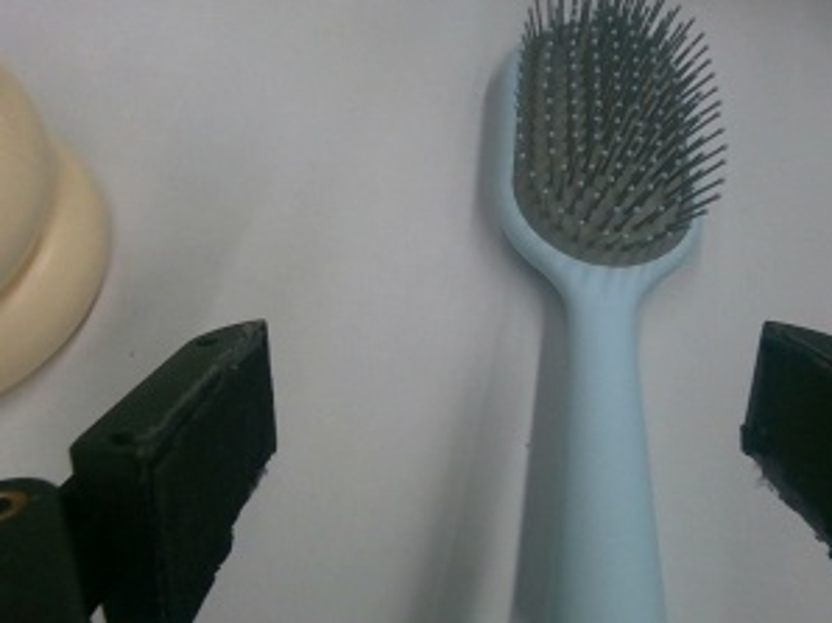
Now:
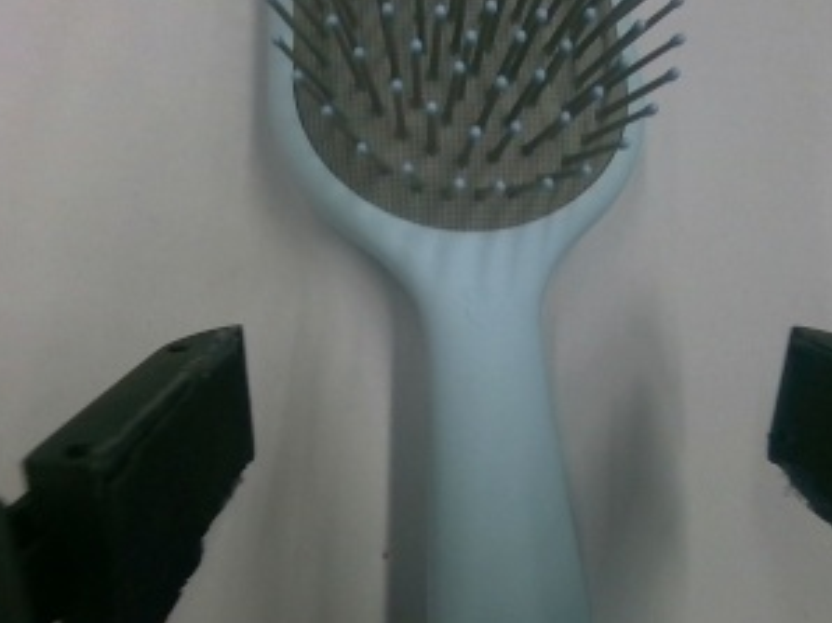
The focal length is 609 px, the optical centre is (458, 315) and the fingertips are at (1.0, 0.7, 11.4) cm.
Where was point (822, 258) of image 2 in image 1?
[811, 318]
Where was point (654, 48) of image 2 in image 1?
[710, 183]
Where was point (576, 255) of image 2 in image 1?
[657, 295]
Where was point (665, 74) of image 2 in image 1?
[714, 195]
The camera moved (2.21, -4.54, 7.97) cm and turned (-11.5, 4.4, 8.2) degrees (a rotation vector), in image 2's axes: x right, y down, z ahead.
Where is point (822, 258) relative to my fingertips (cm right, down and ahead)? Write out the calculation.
Same point in image 1: (811, 318)
Lens distortion: small
With the camera's turn undone = (811, 318) rotated by (11.5, -4.4, -8.2) degrees = (748, 150)
Disparity in y = 150 - 258 = -108 px
Pixels from centre = 150 - 315 = -165 px
Depth = (focal length * move down - pixels from centre * move ahead) / disparity = (609 * (-4.54) - (-165) * 7.97) / (-108) = (-2764.86 - (-1315.05)) / (-108) = -1449.81 / (-108) = 13.4 cm
Right of the camera = (x - centre x) * depth / focal length = (822 - 458) * 13.4 / 609 = 8.0 cm
Down from the camera = (y - centre y) * depth / focal length = (258 - 315) * 13.4 / 609 = -1.3 cm
From the fingertips = (right, down, depth) - fingertips = (8.0, -1.3, 13.4) - (1.0, 0.7, 11.4) = (7.0, -2.0, 2.0) cm
Would closing now pinch that exact spot? no
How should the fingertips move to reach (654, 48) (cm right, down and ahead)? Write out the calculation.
Same point in image 1: (710, 183)
Lens distortion: small
With the camera's turn undone = (710, 183) rotated by (11.5, -4.4, -8.2) degrees = (642, 20)
Disparity in y = 20 - 48 = -28 px
Pixels from centre = 20 - 315 = -295 px
Depth = (focal length * move down - pixels from centre * move ahead) / disparity = (609 * (-4.54) - (-295) * 7.97) / (-28) = (-2764.86 - (-2351.15)) / (-28) = -413.71 / (-28) = 14.8 cm
Right of the camera = (x - centre x) * depth / focal length = (654 - 458) * 14.8 / 609 = 4.8 cm
Down from the camera = (y - centre y) * depth / focal length = (48 - 315) * 14.8 / 609 = -6.5 cm
From the fingertips = (right, down, depth) - fingertips = (4.8, -6.5, 14.8) - (1.0, 0.7, 11.4) = (3.8, -7.2, 3.4) cm
Would closing now pinch that exact spot? no
